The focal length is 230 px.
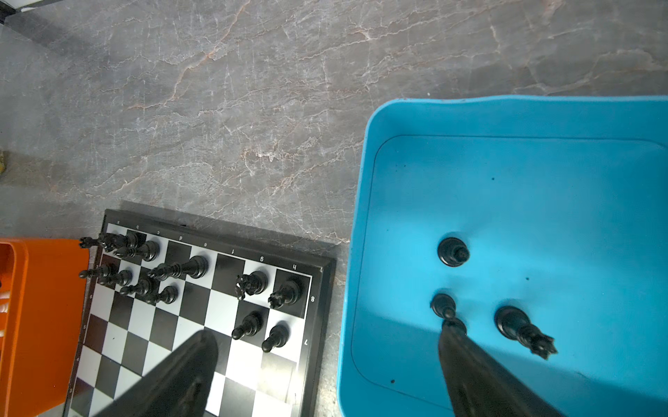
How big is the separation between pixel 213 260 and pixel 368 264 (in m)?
0.143

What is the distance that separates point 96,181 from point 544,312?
483 millimetres

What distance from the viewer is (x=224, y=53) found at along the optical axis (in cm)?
26.4

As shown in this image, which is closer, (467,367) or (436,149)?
(467,367)

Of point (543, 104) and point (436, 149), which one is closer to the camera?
point (543, 104)

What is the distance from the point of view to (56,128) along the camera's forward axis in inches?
13.70

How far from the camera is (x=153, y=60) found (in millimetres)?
299

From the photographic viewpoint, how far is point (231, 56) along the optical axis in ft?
0.854

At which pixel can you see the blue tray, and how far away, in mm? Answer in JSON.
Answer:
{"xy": [506, 115], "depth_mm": 139}

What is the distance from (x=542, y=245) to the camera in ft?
0.514

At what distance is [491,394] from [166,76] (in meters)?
0.387

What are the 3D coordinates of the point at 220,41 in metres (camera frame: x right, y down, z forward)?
(-0.122, -0.178, 0.268)

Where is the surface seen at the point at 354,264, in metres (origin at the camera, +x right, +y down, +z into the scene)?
(0.018, 0.035, 0.153)

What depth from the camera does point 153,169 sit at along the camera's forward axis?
0.916 ft

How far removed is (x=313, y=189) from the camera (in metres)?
0.214

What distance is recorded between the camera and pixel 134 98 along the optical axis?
302 mm

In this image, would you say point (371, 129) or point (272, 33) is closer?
point (371, 129)

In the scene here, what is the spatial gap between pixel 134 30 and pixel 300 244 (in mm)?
364
